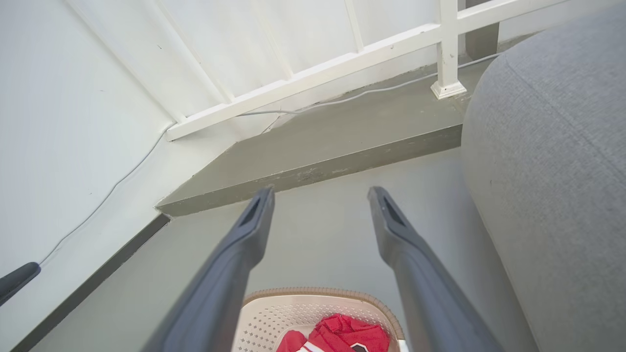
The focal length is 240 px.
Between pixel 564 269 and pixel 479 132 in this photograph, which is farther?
pixel 479 132

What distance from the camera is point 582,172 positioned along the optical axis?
172 mm

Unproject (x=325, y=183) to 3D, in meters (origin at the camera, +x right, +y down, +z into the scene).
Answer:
(0.038, 0.021, 0.696)

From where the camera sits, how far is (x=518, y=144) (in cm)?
23.6

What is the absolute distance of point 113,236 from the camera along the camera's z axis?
0.793 meters

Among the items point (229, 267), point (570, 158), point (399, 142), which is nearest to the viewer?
point (229, 267)

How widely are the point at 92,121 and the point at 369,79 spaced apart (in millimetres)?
858

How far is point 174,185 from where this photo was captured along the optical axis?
863 mm

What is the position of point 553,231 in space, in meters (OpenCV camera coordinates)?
(0.204, 0.047, 0.194)

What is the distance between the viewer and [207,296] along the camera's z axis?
6.0 centimetres

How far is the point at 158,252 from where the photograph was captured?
79.3 cm

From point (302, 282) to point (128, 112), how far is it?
0.700m

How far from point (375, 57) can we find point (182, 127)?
0.612 metres

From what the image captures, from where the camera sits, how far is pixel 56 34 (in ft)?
1.775

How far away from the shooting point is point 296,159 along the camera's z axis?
2.317 feet

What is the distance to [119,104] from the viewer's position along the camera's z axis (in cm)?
67.4

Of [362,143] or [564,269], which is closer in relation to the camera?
[564,269]

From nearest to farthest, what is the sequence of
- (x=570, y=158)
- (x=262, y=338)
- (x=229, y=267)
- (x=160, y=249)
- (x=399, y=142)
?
(x=229, y=267) < (x=570, y=158) < (x=262, y=338) < (x=399, y=142) < (x=160, y=249)

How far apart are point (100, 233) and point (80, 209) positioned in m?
0.105

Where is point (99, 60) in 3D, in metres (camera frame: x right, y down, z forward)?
(-0.573, -0.309, 0.611)

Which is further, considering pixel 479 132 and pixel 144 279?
pixel 144 279

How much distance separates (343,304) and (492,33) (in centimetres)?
81.6

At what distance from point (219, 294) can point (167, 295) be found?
759mm
